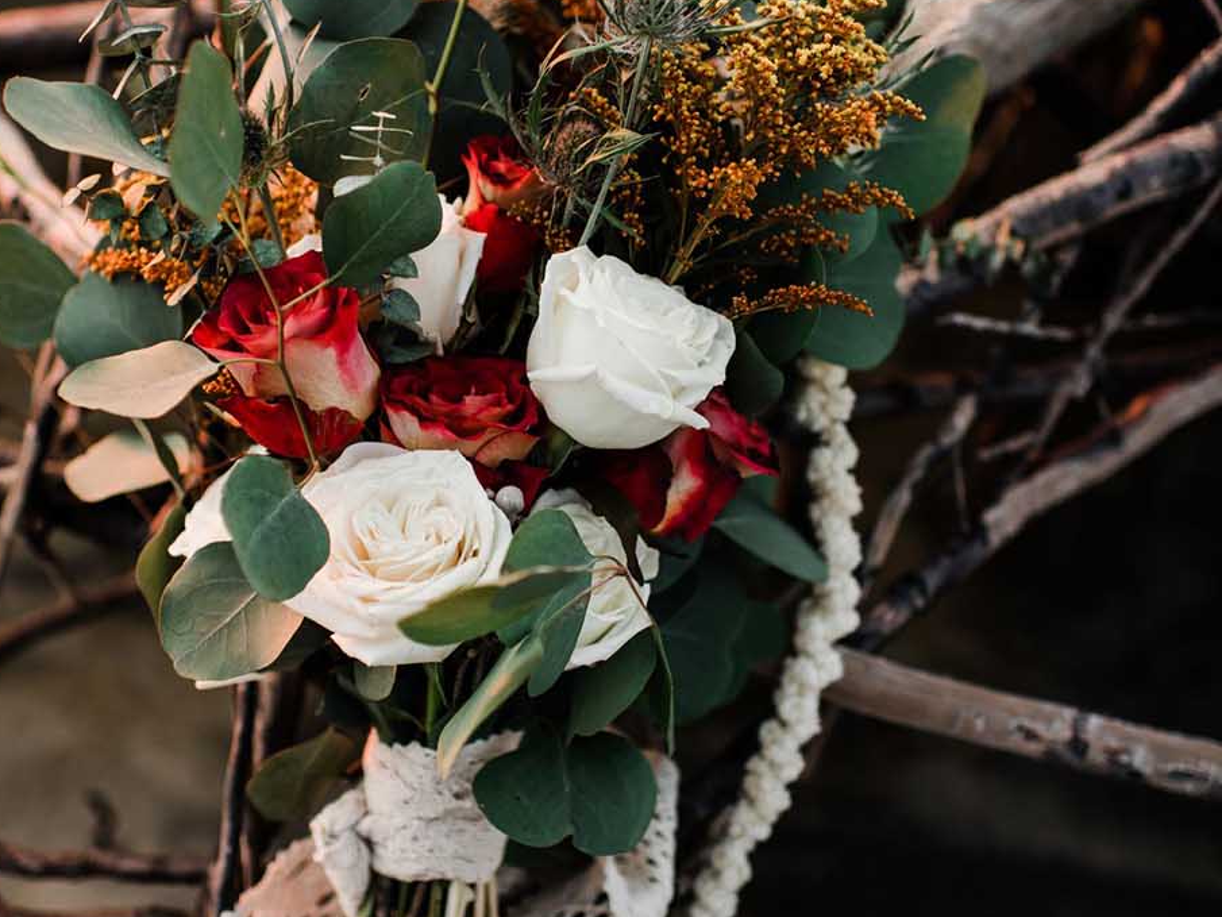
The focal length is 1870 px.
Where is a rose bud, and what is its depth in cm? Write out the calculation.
Pixel: (307, 338)
Opposite edges: (222, 296), (376, 390)
Size in the image = √((376 − 222)² + (390 − 296)²) = 180 px
Actual size ≈ 5.3 cm
Depth = focal length × actual size ÷ size in the image = 1870 × 5.3 ÷ 180 = 55.1 cm
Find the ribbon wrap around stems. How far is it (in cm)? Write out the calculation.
Pixel: (409, 820)
Opposite edges: (323, 865), (521, 736)
Size in the image = √((521 − 323)² + (865 − 736)²) = 236 px
Actual size ≈ 8.0 cm
Depth = focal length × actual size ÷ size in the image = 1870 × 8.0 ÷ 236 = 63.4 cm
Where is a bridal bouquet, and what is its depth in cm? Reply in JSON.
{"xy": [461, 243], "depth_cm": 56.9}
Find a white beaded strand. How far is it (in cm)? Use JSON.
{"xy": [766, 761], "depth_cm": 72.4}
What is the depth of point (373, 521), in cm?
53.4
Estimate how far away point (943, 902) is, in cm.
98.1
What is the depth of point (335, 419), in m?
0.559
